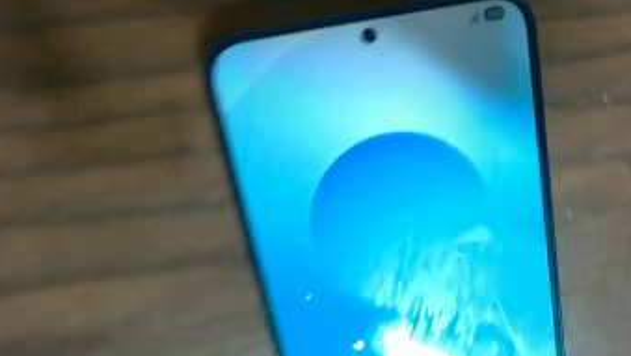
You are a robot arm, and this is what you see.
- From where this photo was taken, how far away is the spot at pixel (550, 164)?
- 14.9 cm.
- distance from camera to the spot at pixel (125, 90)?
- 14.6 cm.
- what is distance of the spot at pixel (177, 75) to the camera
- 14.5 cm.
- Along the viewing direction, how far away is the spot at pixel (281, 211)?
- 14.5 cm.
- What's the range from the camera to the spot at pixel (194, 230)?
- 15.5 cm.
